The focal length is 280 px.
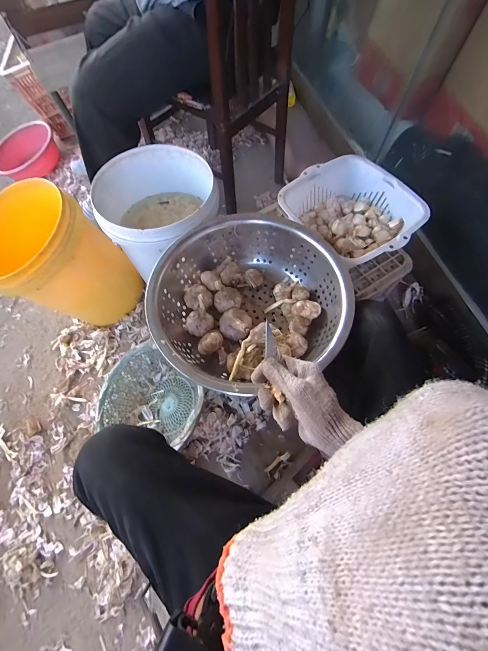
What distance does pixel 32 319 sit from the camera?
1.14 meters

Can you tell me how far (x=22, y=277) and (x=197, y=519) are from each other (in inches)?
26.11

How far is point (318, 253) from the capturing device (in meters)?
0.56

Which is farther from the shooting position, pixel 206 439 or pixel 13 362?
pixel 13 362

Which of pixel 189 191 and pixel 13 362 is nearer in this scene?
pixel 189 191

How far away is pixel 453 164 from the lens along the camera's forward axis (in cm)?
72.2

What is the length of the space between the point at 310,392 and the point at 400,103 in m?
0.96

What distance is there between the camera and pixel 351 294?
1.616 ft

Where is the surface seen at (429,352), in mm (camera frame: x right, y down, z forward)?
(450, 67, 679)

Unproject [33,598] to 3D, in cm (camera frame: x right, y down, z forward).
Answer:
(-57.6, 74.5, 76.2)

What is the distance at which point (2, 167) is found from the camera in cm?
146.9

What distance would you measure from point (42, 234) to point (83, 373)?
47.9 cm

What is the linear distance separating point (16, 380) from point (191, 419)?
0.82 meters

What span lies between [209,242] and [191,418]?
41.0 cm

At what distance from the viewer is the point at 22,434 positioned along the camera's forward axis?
3.089ft

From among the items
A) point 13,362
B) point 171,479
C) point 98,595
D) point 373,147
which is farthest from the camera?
point 13,362

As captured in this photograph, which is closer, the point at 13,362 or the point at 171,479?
the point at 171,479

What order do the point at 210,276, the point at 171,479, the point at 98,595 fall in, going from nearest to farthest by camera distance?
1. the point at 171,479
2. the point at 210,276
3. the point at 98,595

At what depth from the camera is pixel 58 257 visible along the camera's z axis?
2.242 ft

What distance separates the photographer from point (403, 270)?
2.220 ft

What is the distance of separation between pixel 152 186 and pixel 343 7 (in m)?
1.37

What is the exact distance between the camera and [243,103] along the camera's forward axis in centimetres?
83.9

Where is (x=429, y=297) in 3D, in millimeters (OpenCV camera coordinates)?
(537, -80, 808)
